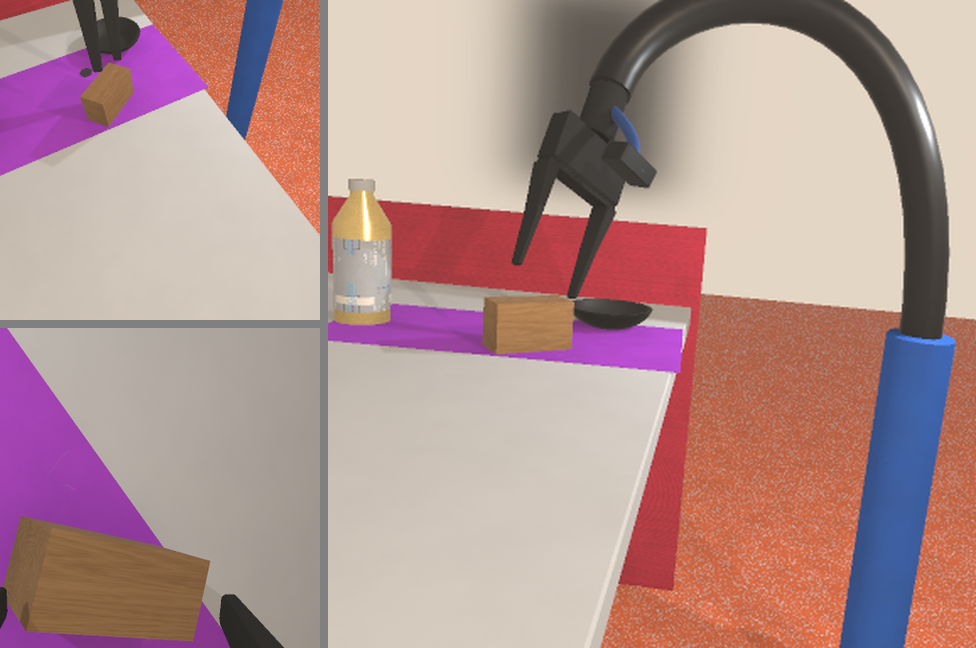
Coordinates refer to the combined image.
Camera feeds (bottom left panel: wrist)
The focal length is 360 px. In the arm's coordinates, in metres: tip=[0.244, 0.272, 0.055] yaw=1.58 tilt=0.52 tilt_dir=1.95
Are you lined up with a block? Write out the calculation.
Block: at (102, 584)
Going straight down, the gripper lands at: (94, 591)
Offset right in the image ~ 0.003 m
Offset up in the image ~ 0.003 m
Image right, in the arm's axes = (cos(yaw), sin(yaw)) = (cos(1.58), sin(1.58)) = (-0.009, 1.000)
Image up, in the arm's axes = (-sin(yaw), cos(yaw)) = (-1.000, -0.009)
Move = offset right * image right + offset up * image up = 0.003 * (-0.009, 1.000) + 0.003 * (-1.000, -0.009) = (-0.003, 0.003) m
Goal = tip + move = (0.244, 0.272) + (-0.003, 0.003) = (0.241, 0.275) m
Distance to move = sqrt((-0.003)**2 + 0.003**2) = 0.004 m
Lined up (within 0.02 m)? 0.004 < 0.02, so yes
